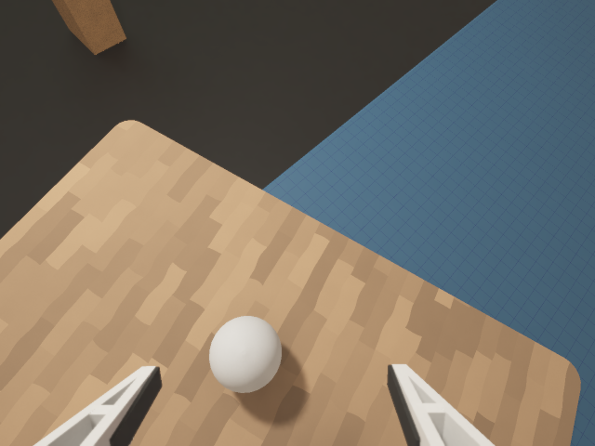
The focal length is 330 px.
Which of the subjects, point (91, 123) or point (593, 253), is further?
point (91, 123)

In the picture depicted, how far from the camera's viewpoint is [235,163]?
124.4cm

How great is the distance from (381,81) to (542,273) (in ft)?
4.592

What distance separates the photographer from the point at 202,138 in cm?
127.1

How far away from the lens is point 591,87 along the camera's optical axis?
12.59 inches

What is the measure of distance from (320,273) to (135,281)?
0.397 ft

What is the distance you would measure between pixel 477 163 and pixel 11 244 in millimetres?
345

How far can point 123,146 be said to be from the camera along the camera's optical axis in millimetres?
251

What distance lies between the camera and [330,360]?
0.207m

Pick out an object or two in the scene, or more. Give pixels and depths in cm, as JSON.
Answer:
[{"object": "ball", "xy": [245, 354], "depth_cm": 16.7}]

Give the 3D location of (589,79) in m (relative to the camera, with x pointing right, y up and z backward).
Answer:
(0.284, 0.140, -0.324)

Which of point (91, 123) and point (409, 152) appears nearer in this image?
point (409, 152)

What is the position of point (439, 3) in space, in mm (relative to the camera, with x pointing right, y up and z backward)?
(723, 1120, -1697)

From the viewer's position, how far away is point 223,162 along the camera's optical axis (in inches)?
48.88

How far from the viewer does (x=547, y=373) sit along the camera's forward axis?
215mm

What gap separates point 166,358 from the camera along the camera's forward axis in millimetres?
200

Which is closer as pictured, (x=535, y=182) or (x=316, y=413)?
(x=316, y=413)

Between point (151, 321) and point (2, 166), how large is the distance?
4.459ft
